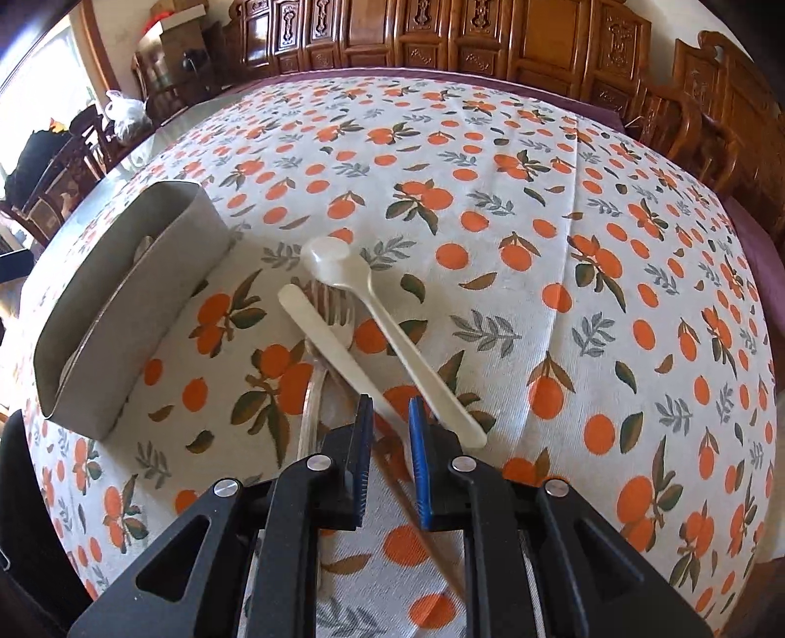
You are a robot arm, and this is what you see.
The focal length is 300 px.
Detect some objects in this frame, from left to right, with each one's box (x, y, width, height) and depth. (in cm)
1. white plastic knife: [278, 284, 134, 188], 16.0 cm
2. clear plastic fork: [297, 281, 58, 179], 16.8 cm
3. white plastic spoon: [301, 237, 186, 212], 15.5 cm
4. brown wooden chopstick: [315, 353, 150, 253], 10.1 cm

